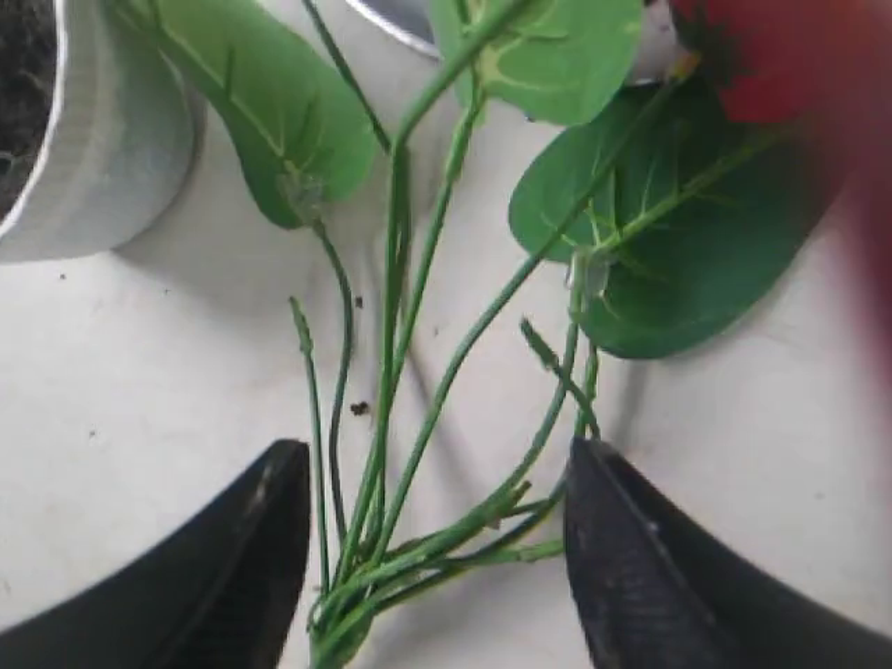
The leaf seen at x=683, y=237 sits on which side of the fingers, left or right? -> right
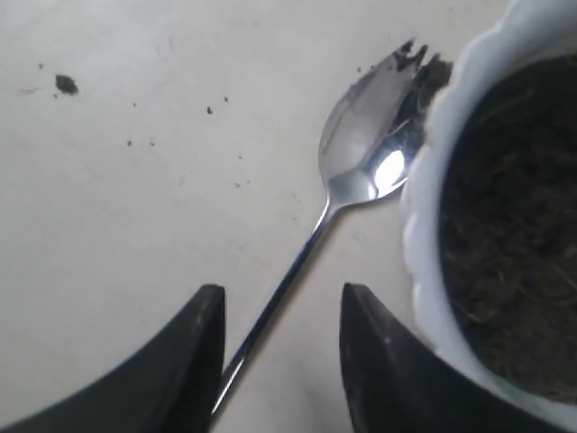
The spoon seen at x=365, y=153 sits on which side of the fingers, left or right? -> right
